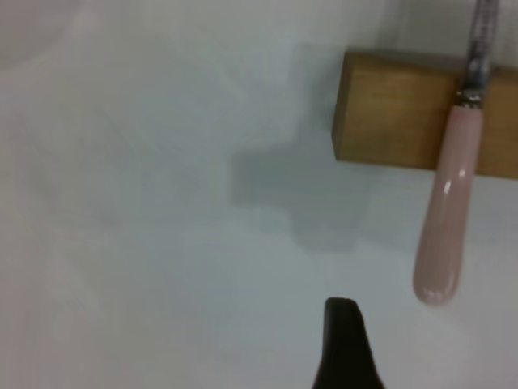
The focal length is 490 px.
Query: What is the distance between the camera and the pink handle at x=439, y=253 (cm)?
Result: 15.4 centimeters
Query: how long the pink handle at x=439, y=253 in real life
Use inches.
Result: 2.4 inches
